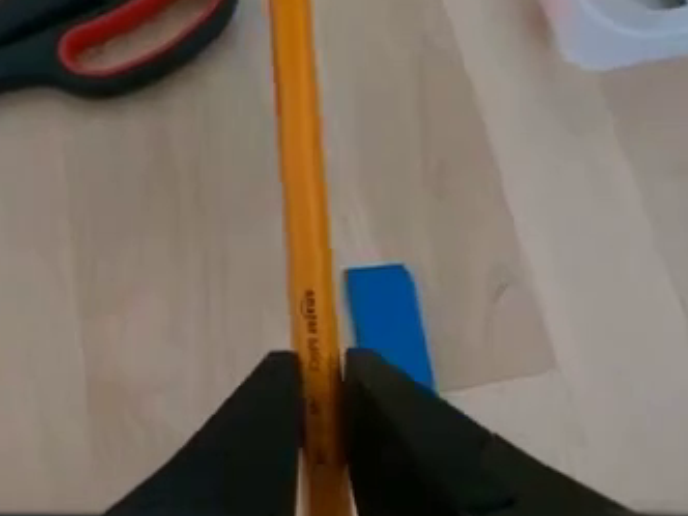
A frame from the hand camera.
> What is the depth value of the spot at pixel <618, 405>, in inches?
8.5 inches
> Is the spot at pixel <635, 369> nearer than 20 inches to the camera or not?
yes
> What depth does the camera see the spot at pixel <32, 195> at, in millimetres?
201 millimetres
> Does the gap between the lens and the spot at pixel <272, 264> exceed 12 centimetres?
yes
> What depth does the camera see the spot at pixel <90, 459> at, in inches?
7.1 inches
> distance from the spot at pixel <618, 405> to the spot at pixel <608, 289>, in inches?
1.4 inches
